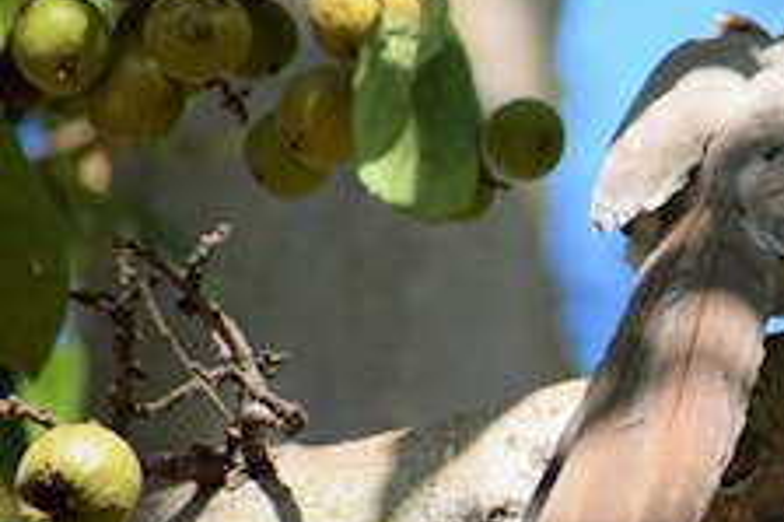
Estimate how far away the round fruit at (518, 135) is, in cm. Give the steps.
Edge pixels: (522, 97), (522, 183)
True size: about 7.5 cm
Size in the image = 183 - 97 = 86 px
Focal length: about 5630 px
Depth = focal length * true size / size in the image = 5630 * 7.5 / 86 = 491.0 cm
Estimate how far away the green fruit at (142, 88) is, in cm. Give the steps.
Edge pixels: (112, 61), (174, 126)
True size: about 8.0 cm
Size in the image = sqrt((174 - 112)^2 + (126 - 61)^2) = 90 px
Depth = focal length * true size / size in the image = 5630 * 8.0 / 90 = 500.4 cm
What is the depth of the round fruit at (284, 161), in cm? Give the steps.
Edge pixels: (249, 127), (309, 194)
True size: about 8.2 cm
Size in the image = sqrt((309 - 249)^2 + (194 - 127)^2) = 90 px
Depth = focal length * true size / size in the image = 5630 * 8.2 / 90 = 513.0 cm
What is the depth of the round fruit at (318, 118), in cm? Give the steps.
Edge pixels: (324, 64), (324, 172)
True size: about 9.4 cm
Size in the image = 172 - 64 = 108 px
Depth = focal length * true size / size in the image = 5630 * 9.4 / 108 = 490.0 cm
